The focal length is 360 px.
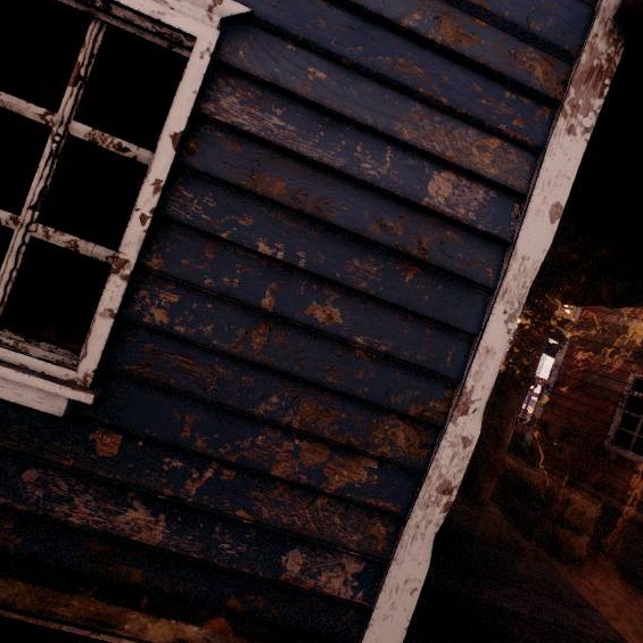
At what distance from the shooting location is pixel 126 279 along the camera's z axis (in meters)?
1.40

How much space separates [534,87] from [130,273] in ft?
6.05

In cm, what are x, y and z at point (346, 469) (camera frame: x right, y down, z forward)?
(11, 63, 158)

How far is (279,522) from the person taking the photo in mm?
1554

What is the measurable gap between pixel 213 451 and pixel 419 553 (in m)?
1.00

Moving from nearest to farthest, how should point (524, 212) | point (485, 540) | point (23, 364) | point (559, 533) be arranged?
point (23, 364)
point (524, 212)
point (485, 540)
point (559, 533)

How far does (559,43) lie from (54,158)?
2.15 metres

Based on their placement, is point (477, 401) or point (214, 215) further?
point (477, 401)

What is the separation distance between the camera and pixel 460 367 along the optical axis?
1.59 meters

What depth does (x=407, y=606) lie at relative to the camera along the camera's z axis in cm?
161

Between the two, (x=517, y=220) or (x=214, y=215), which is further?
(x=517, y=220)

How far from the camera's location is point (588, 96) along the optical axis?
1.55 meters

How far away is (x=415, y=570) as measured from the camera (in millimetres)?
1605

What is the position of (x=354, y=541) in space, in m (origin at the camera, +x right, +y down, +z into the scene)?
(0.14, 0.95, 1.59)

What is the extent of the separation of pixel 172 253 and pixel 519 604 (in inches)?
119

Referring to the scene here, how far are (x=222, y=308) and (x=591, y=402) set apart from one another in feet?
27.7

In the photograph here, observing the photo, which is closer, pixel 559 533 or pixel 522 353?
pixel 522 353

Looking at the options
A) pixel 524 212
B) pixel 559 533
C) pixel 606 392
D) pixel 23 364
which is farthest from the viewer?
pixel 606 392

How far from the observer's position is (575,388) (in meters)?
7.58

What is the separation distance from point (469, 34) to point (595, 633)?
142 inches

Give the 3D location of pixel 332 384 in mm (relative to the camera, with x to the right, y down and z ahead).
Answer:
(49, 262, 1536)

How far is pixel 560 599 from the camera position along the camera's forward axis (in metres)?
2.66

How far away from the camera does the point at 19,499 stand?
4.77ft
